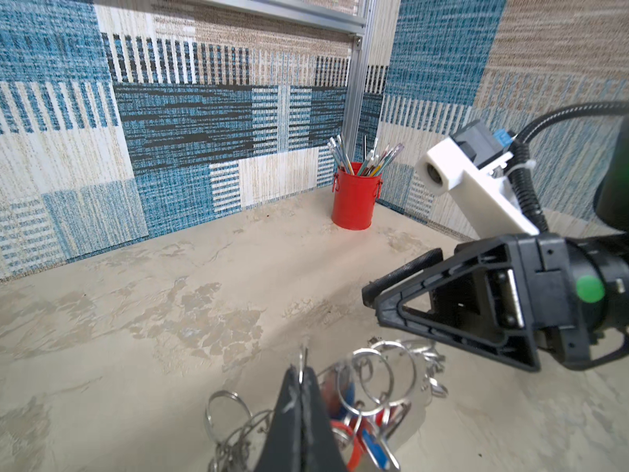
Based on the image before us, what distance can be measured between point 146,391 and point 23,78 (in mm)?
410

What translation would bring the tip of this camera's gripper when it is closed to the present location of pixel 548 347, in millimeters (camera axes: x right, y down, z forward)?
(134, 9, 59)

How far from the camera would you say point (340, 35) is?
64.2 centimetres

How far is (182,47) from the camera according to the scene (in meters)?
0.431

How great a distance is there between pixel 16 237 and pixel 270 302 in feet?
1.306

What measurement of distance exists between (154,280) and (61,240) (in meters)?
0.182

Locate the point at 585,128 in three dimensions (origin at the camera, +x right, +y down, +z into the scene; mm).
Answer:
(445, -166, 460)

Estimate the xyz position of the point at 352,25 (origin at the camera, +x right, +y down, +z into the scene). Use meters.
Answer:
(0.089, -0.468, 0.619)

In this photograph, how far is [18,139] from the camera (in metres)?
0.339

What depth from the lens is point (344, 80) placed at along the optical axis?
2.340 feet

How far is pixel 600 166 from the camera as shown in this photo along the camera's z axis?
462mm

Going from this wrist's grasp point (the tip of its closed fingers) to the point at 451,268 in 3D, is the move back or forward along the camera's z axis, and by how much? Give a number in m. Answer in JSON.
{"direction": "forward", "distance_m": 0.068}

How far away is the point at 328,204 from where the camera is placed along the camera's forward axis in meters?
0.686

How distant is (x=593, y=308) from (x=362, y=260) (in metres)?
0.342

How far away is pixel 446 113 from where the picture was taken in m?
0.598

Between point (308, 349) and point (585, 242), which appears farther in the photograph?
point (308, 349)

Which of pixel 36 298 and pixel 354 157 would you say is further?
pixel 354 157

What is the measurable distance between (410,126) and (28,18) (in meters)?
0.700

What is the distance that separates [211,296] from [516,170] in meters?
0.375

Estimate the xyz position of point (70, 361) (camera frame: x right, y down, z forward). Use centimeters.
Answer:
(-27.3, 13.2, 28.3)

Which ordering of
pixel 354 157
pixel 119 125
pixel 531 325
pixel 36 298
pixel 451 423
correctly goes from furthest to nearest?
pixel 354 157 → pixel 119 125 → pixel 36 298 → pixel 451 423 → pixel 531 325

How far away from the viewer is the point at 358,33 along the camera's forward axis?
2.122ft

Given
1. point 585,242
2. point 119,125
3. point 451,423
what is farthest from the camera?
point 119,125

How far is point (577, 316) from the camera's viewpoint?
148mm

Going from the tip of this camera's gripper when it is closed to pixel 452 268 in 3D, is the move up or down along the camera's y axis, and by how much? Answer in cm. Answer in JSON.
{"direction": "up", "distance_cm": 3.0}

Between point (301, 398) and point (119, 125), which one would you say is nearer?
point (301, 398)

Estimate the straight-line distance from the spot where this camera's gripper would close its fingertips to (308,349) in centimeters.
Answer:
25.0
